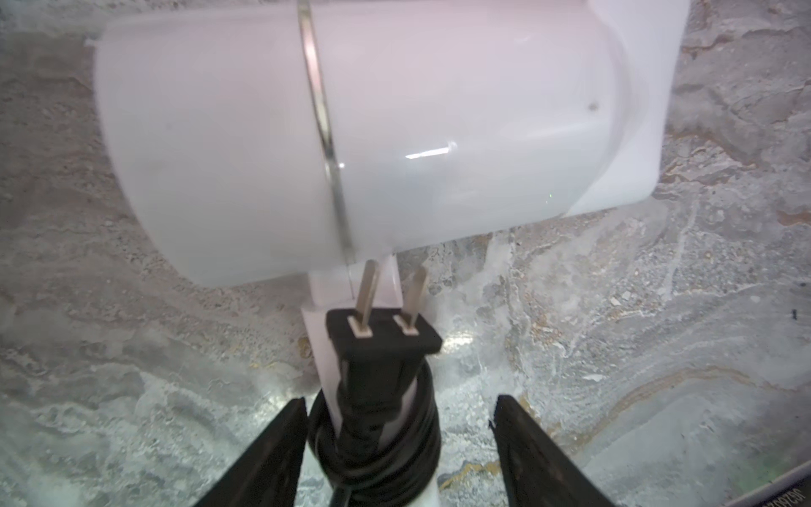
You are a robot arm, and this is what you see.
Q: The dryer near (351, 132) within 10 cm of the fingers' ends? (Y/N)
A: Y
